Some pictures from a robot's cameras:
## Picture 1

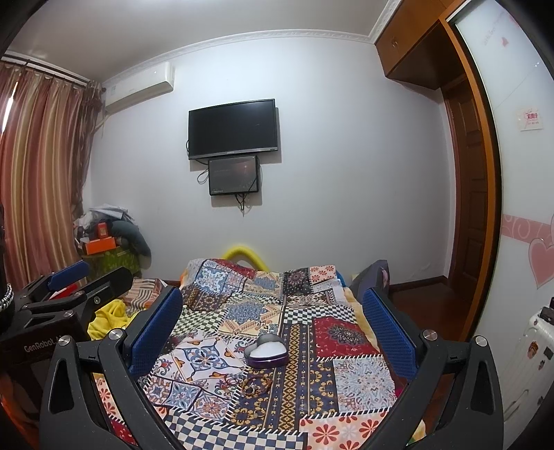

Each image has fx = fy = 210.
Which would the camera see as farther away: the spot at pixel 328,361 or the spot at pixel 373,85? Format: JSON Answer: {"answer": "spot at pixel 373,85"}
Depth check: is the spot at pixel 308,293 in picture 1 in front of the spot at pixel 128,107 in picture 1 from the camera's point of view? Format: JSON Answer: {"answer": true}
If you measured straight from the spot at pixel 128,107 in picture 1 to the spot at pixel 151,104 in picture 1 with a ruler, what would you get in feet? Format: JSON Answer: {"answer_ft": 1}
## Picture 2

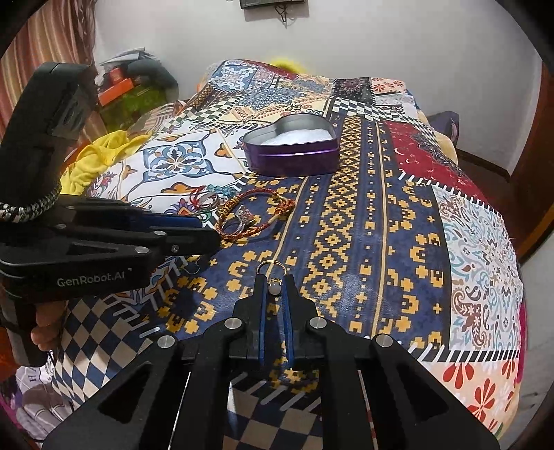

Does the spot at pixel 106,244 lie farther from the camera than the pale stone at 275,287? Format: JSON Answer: {"answer": false}
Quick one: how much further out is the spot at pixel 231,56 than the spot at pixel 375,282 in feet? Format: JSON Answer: {"answer_ft": 3}
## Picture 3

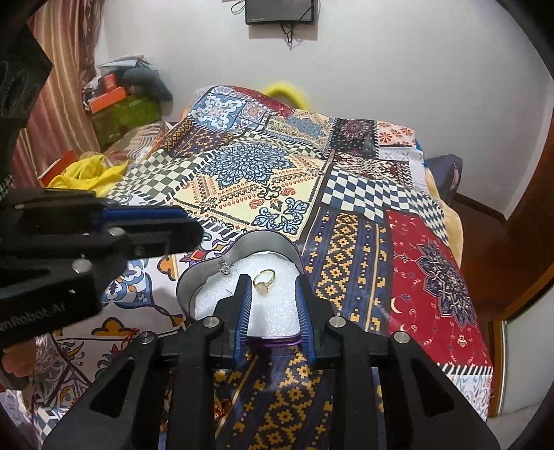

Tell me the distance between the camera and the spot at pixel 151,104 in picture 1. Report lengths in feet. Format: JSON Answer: {"answer_ft": 5}
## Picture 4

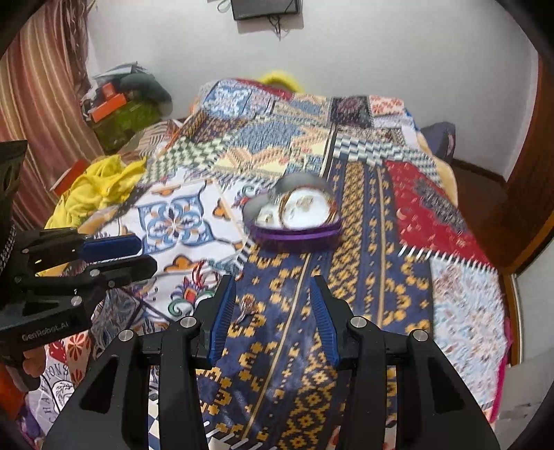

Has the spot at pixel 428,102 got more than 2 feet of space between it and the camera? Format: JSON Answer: {"answer": true}
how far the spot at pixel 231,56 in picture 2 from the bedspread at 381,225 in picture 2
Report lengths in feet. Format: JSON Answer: {"answer_ft": 5}
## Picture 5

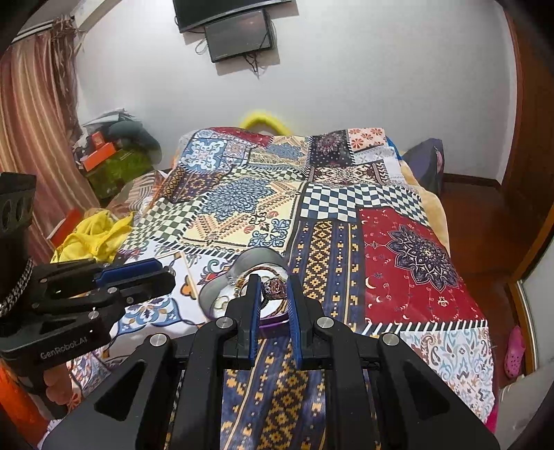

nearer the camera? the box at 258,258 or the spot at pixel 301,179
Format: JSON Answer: {"answer": "box at 258,258"}
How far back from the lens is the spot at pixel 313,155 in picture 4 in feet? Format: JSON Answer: {"answer_ft": 1}
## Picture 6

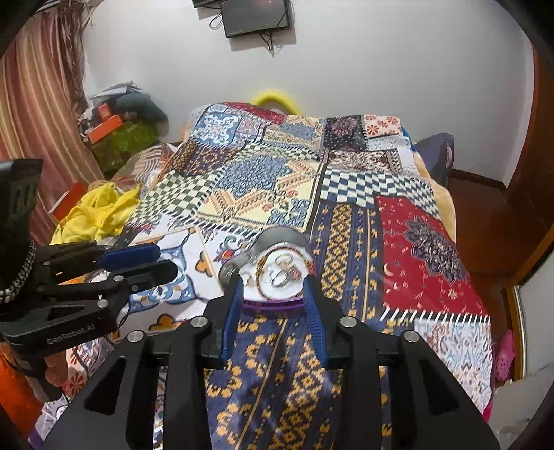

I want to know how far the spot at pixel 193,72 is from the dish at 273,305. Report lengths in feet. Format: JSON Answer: {"answer_ft": 5}
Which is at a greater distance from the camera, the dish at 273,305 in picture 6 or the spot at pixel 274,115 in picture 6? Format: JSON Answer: {"answer": "spot at pixel 274,115 in picture 6"}
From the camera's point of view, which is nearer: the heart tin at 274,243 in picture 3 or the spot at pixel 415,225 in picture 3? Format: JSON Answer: {"answer": "heart tin at 274,243 in picture 3"}
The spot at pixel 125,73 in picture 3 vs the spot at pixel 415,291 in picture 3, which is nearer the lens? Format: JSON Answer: {"answer": "spot at pixel 415,291 in picture 3"}
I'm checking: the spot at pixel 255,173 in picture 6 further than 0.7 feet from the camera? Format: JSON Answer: {"answer": true}
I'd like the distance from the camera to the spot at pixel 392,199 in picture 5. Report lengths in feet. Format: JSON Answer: {"answer_ft": 1}
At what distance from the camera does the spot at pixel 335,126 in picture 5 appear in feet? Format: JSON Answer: {"answer_ft": 4}
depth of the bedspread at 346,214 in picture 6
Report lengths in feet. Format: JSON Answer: {"answer_ft": 1}
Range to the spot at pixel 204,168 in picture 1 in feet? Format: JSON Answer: {"answer_ft": 6}
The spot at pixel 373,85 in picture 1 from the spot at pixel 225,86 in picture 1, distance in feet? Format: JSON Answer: {"answer_ft": 4}
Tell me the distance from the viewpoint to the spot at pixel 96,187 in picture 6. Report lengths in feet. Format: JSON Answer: {"answer_ft": 3}
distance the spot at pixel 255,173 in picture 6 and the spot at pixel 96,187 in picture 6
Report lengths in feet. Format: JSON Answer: {"answer_ft": 3}
